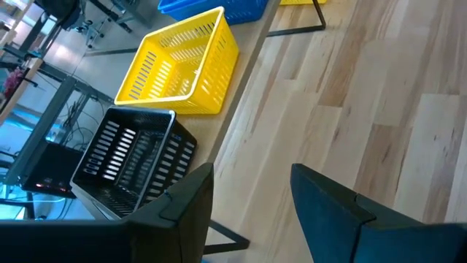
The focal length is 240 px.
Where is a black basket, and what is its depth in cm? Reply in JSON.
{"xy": [136, 159], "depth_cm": 34.4}
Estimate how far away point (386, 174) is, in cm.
28.7
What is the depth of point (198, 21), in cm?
28.4
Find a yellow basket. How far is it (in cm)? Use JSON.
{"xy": [179, 74], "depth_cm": 37.2}
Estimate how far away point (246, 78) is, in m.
0.284
